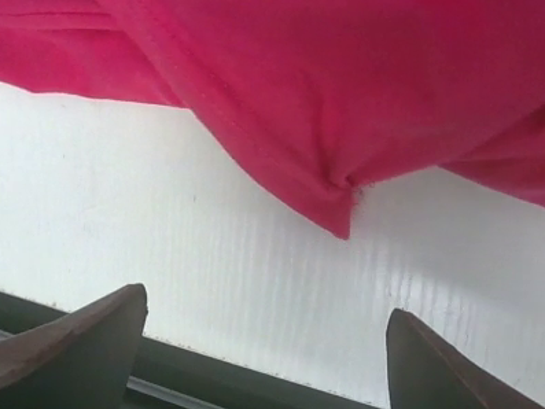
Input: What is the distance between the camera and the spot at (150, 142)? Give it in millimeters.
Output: Approximately 228 mm.
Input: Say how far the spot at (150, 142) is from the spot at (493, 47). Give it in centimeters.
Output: Best guess: 14.1 cm.
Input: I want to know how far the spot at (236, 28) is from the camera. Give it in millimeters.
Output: Roughly 172 mm from the viewpoint.
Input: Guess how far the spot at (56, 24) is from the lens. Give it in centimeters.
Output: 21.3 cm.
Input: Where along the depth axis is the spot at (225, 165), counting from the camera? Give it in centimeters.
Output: Looks like 21.7 cm.
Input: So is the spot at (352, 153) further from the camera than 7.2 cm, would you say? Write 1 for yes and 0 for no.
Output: 1
